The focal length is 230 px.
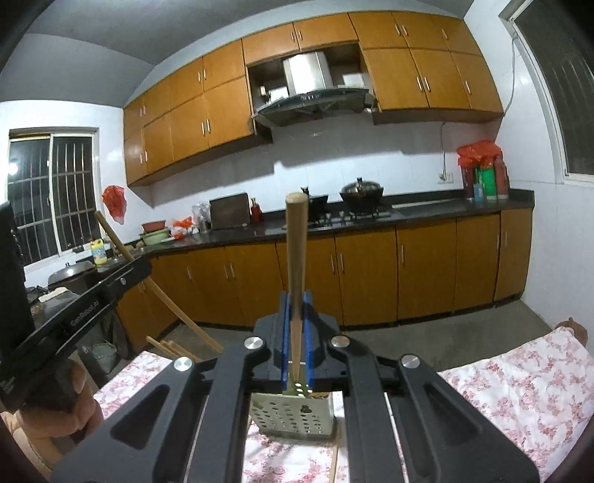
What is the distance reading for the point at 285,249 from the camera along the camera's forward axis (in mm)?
1466

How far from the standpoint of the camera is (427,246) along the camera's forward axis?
4.090 ft

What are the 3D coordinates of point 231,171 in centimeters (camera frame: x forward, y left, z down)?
(204.3, 60.9, -67.0)

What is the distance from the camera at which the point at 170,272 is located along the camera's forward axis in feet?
5.829

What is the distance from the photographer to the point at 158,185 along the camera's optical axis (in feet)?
7.544

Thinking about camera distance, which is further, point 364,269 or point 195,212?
point 195,212

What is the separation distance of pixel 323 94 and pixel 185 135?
1.198m

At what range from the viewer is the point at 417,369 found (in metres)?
0.062

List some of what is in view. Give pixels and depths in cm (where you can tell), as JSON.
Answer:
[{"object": "floral cloth", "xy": [519, 379]}, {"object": "perforated holder", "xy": [293, 416], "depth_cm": 25.4}, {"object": "loose wooden stick", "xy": [333, 464]}]

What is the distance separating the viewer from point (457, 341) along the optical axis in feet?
3.522

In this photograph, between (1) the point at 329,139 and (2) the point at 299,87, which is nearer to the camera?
(2) the point at 299,87

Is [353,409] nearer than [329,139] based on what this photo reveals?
Yes

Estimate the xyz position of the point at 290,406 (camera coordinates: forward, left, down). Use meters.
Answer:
(0.244, 0.006, 0.216)

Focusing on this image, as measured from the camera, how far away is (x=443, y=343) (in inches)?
43.70

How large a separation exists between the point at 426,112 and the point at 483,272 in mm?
1233

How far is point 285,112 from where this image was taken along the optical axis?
147.1cm

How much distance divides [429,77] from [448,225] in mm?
1096

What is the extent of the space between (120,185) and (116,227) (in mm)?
470
